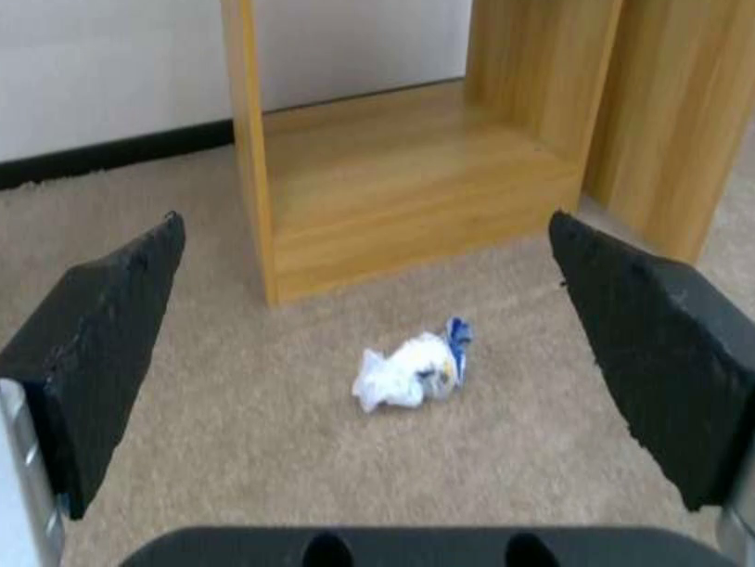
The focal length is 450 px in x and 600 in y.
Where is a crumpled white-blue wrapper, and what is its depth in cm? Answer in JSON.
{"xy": [411, 373], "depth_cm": 54.6}
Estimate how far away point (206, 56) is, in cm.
100.2
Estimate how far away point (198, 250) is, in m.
0.802
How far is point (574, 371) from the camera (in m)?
0.590
